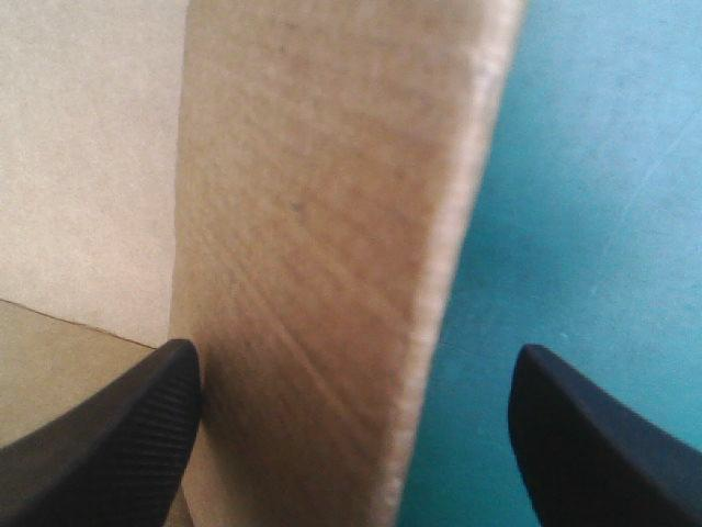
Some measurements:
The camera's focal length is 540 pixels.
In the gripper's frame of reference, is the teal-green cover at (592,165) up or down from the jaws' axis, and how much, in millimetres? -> 39 millimetres up.
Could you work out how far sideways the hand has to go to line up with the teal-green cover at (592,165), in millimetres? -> 66 millimetres right.
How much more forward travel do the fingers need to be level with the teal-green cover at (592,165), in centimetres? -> 4.5 centimetres.
